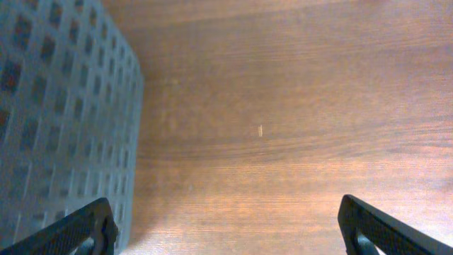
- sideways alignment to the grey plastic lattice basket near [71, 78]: Left: 15 cm
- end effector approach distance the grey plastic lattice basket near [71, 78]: 15 cm
